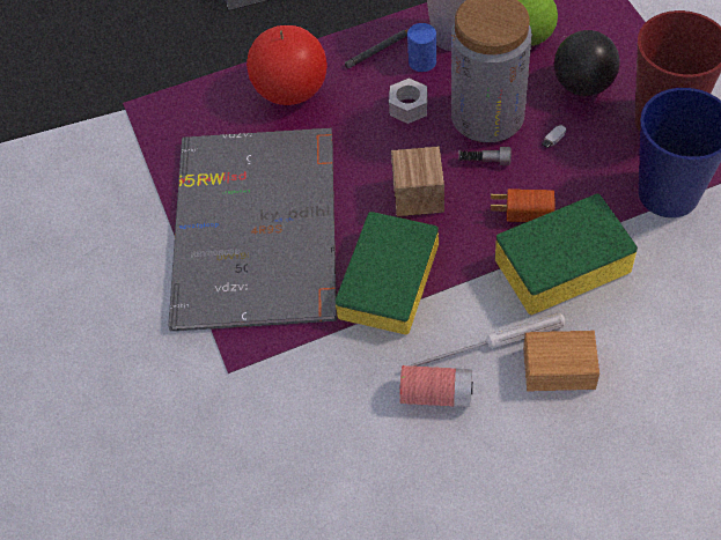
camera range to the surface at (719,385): 95.9 centimetres
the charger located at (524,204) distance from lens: 104.5 centimetres
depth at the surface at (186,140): 113.8 centimetres
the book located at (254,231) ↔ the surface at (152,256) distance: 10.1 centimetres
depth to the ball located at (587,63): 109.7 centimetres
